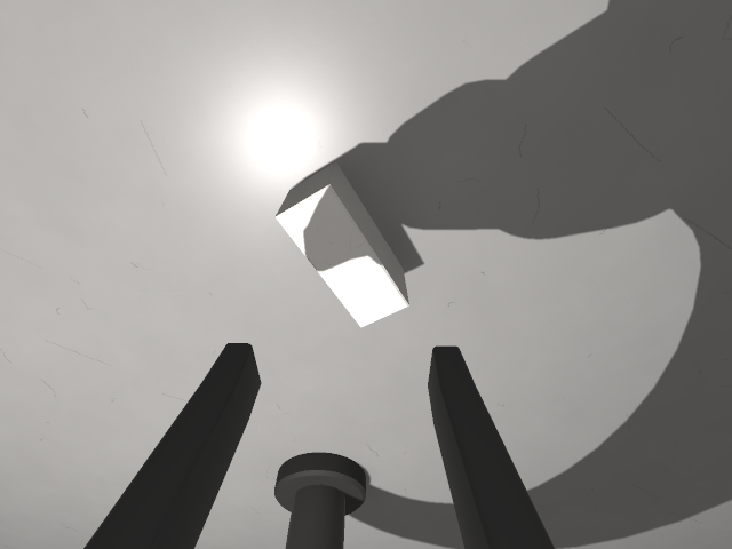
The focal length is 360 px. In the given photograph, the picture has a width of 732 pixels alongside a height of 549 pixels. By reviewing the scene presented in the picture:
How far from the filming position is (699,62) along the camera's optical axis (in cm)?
17.0

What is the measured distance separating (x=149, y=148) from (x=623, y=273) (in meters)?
0.296

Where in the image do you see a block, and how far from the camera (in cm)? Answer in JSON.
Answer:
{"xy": [344, 245], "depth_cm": 17.6}

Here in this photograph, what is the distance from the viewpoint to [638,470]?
0.358 m

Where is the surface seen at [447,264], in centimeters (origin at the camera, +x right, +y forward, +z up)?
(5.3, 23.0, 0.6)

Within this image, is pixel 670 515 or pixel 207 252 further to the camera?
pixel 670 515

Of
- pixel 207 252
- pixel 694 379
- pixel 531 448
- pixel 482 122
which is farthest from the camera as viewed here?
pixel 531 448

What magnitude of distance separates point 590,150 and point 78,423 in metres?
0.445

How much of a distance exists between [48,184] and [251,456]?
27.7cm

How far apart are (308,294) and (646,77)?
21.8 cm

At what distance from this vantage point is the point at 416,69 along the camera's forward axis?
17.1cm

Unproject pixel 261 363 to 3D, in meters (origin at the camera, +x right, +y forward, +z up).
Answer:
(-0.081, 0.277, -0.069)

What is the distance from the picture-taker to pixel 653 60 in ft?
0.556

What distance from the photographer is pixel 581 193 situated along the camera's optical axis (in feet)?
0.671

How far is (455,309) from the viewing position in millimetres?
249

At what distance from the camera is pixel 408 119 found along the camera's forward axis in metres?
0.183

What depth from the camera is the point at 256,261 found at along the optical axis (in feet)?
0.749
